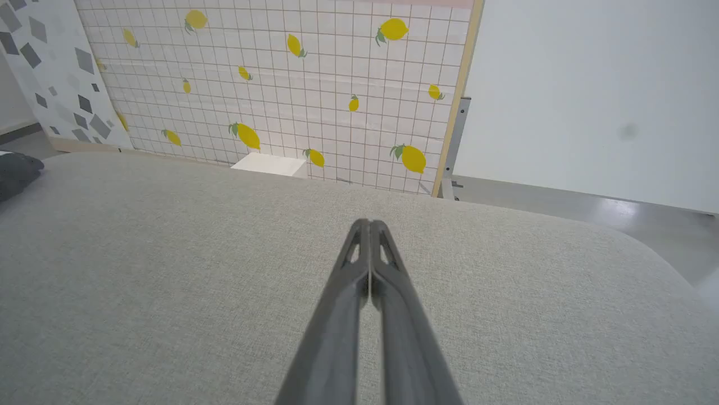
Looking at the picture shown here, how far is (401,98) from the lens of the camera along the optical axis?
0.809m

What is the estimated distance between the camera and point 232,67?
2.872ft

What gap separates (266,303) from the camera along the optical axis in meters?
0.244

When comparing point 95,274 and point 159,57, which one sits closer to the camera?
point 95,274

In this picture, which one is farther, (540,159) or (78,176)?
(540,159)

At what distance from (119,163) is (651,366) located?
74.2 cm

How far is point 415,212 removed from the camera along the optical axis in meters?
0.382

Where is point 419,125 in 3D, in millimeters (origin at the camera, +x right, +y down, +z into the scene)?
(186, -232, 840)

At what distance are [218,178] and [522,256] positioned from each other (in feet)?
1.452

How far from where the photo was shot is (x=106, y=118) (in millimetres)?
1114

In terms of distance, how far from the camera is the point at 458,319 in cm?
24.1

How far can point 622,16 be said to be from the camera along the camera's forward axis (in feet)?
2.385

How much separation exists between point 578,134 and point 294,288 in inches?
42.67

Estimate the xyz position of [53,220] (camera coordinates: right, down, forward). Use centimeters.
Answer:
(-37.8, 2.3, 32.7)

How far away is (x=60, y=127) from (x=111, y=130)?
1.058ft

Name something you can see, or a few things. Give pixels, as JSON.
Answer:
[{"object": "garment", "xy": [13, 171]}]

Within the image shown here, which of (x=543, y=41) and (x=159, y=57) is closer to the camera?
(x=543, y=41)

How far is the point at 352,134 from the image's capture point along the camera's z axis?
2.981ft
